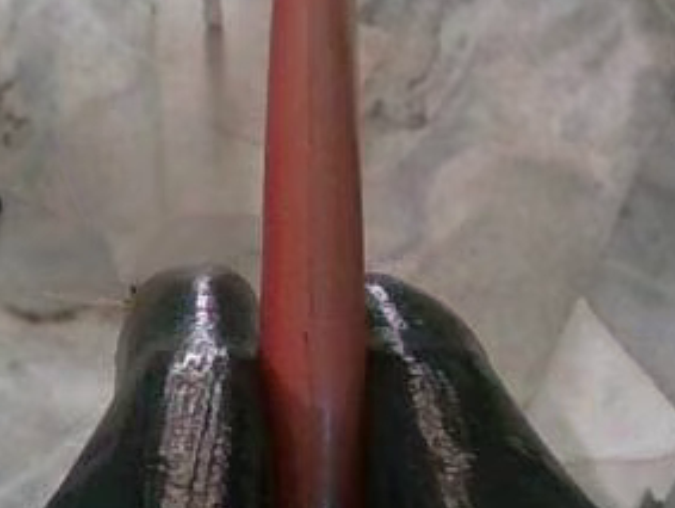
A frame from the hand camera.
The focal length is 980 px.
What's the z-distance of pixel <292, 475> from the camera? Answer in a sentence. Pixel <292, 475> sits 2.7 inches from the camera.
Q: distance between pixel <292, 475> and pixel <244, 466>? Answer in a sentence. Pixel <292, 475> and pixel <244, 466> are 0.3 inches apart.
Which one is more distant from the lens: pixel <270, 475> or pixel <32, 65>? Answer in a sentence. Measured from the camera, the farther of pixel <270, 475> and pixel <32, 65> is pixel <32, 65>.
